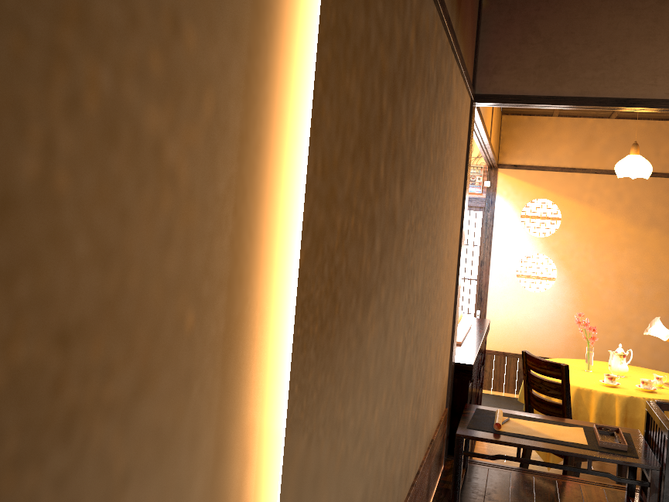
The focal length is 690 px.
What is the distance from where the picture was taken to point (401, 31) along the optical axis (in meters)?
1.68

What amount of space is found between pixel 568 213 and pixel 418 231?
5609mm

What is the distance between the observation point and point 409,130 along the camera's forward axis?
1913 millimetres

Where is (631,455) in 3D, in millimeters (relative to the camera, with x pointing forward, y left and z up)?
(3156, -1336, -916)

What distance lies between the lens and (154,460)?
0.79 metres

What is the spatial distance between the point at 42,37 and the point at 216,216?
39cm

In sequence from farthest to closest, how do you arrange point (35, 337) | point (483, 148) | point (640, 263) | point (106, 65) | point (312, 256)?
1. point (640, 263)
2. point (483, 148)
3. point (312, 256)
4. point (106, 65)
5. point (35, 337)

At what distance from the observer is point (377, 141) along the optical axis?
1.52 metres

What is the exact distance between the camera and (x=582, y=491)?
3.60 metres

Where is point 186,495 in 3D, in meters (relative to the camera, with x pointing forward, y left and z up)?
(0.89, 0.19, -0.31)

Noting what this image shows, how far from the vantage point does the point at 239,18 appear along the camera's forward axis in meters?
0.90

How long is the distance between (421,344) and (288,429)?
1547mm

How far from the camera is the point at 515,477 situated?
3.72 metres

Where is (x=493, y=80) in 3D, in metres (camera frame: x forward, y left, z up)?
(3.77, -0.88, 0.94)

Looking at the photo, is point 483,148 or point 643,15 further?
point 483,148

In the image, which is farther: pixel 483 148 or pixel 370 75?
pixel 483 148

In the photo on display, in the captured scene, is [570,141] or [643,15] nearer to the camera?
[643,15]

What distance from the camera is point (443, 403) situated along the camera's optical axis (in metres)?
3.65

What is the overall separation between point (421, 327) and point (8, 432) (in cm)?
208

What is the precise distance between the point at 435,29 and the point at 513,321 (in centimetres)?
577

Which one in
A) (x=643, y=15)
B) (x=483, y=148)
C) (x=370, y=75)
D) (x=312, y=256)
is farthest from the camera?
(x=483, y=148)

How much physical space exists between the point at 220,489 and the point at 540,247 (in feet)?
22.6

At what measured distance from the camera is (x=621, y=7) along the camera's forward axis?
11.8 ft
